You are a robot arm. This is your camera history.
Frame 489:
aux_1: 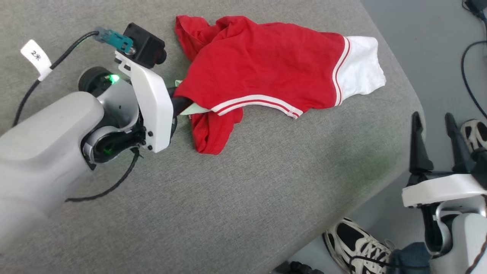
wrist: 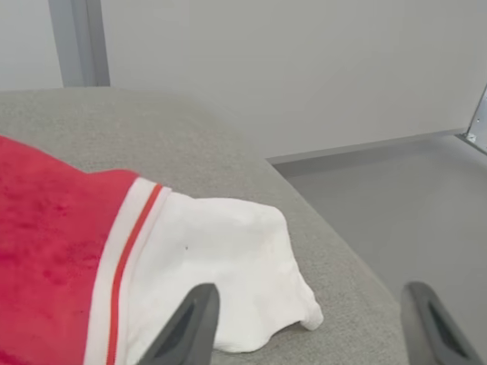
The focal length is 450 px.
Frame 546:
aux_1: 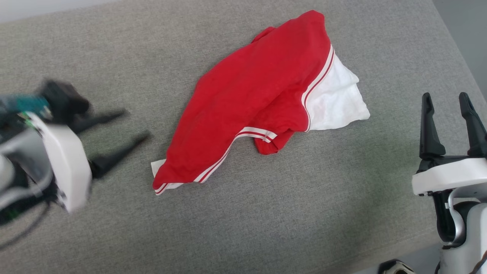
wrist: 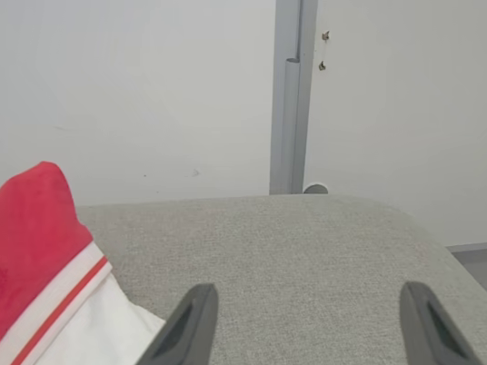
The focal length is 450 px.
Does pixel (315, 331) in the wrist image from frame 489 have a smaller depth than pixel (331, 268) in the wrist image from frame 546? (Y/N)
Y
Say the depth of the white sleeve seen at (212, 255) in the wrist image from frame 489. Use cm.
25.0 cm
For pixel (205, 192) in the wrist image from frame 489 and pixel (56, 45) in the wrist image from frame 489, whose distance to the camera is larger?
pixel (56, 45) in the wrist image from frame 489
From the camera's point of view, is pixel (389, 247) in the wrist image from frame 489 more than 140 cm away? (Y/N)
N
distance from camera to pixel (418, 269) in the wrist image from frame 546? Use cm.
35.3 cm
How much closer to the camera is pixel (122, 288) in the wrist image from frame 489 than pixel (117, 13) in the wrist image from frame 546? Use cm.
24.9 cm
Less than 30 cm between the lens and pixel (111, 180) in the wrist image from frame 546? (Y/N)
N
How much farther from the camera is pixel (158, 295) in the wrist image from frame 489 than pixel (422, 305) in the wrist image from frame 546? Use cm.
14.9 cm
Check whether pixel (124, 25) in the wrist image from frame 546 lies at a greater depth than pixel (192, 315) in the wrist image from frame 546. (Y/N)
Y
